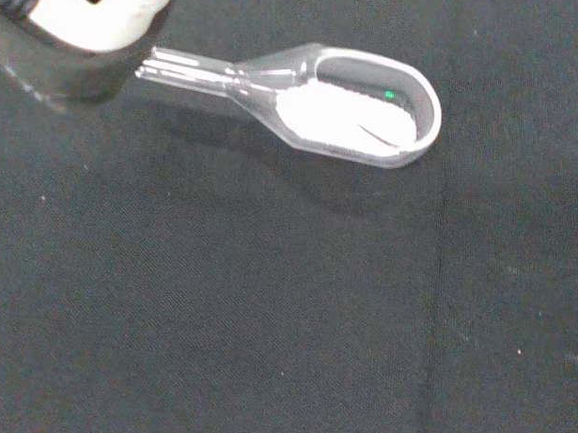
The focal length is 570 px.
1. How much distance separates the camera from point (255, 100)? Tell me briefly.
It's about 7.9 inches away.
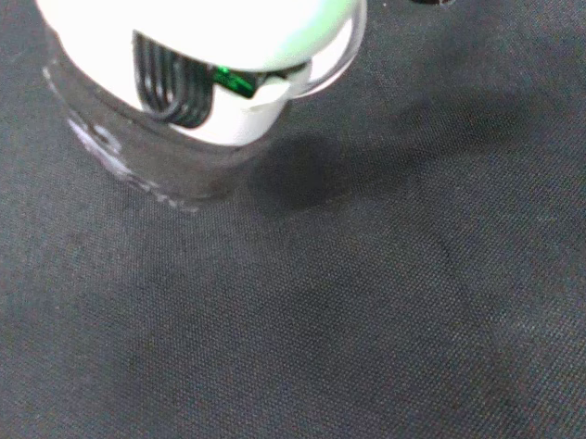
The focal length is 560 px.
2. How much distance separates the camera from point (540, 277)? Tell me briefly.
It's about 5.0 inches away.
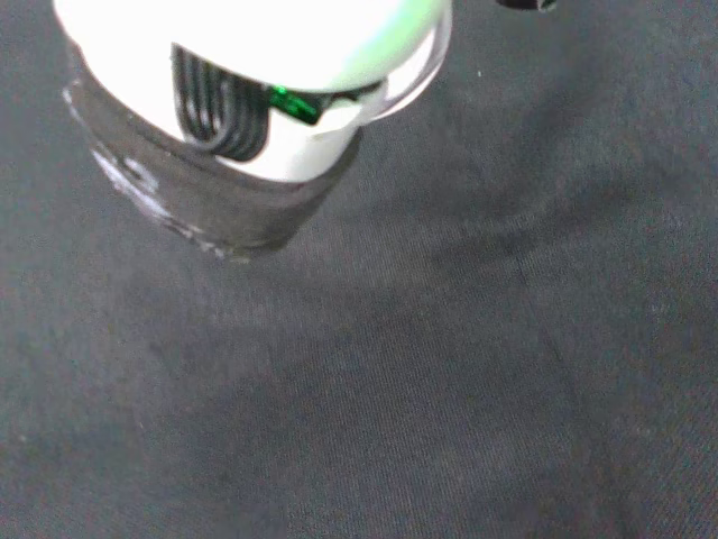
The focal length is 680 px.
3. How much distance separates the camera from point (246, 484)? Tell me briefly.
It's about 5.8 inches away.
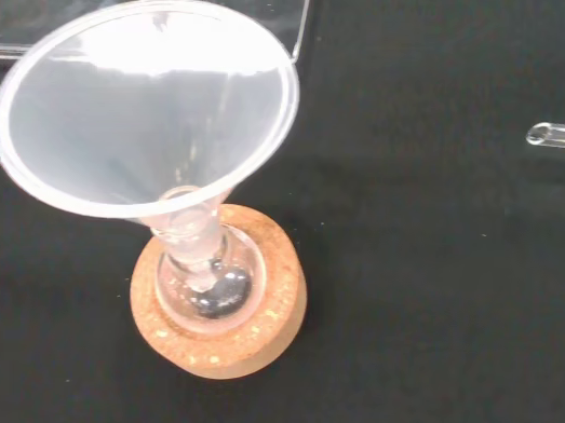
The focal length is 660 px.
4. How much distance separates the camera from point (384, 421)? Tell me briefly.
It's about 11.7 inches away.
